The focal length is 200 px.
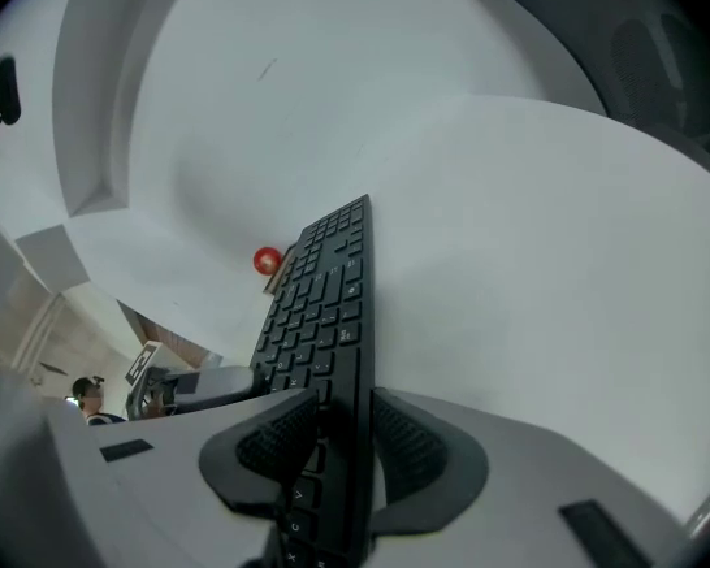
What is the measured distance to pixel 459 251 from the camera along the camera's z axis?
0.128 m

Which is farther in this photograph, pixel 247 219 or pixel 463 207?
pixel 247 219

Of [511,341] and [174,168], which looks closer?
[511,341]

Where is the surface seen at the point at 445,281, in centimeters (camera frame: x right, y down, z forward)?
(6.0, -0.2, 12.5)

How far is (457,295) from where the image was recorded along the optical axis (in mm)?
114

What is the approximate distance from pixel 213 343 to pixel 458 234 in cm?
79.1

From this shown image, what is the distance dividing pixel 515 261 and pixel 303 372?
0.150 m

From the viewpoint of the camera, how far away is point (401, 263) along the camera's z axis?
0.164 meters

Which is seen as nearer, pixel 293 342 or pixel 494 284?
pixel 494 284

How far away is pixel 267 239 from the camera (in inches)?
21.02

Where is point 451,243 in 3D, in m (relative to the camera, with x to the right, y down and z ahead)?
(0.071, -0.029, 0.136)

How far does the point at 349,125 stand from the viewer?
323 millimetres

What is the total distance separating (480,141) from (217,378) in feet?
1.080

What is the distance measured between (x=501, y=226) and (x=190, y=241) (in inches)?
30.84

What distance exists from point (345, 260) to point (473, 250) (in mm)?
109

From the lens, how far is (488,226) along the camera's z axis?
118 mm

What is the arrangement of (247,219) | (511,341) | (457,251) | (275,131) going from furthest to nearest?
(247,219) > (275,131) > (457,251) > (511,341)

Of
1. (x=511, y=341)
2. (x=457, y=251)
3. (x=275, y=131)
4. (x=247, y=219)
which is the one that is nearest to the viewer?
(x=511, y=341)

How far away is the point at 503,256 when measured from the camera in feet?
0.331

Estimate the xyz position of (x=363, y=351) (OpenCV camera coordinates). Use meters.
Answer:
(0.006, 0.045, 0.127)

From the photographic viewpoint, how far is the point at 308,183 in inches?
16.33

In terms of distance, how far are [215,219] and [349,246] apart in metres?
0.509

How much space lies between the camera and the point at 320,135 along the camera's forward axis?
1.107 feet
